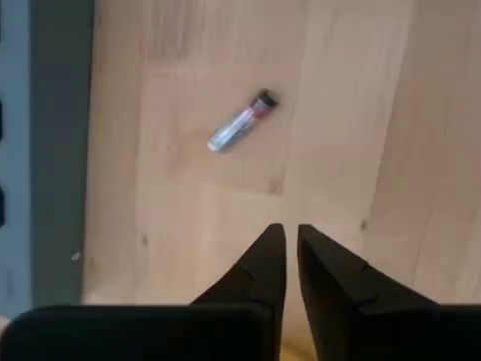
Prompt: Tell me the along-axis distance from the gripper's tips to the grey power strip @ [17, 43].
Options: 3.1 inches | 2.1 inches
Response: 3.1 inches

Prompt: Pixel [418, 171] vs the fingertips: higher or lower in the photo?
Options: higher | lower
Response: higher

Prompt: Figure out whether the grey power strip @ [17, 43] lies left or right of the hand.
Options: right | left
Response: left

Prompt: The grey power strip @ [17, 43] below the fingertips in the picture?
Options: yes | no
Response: no

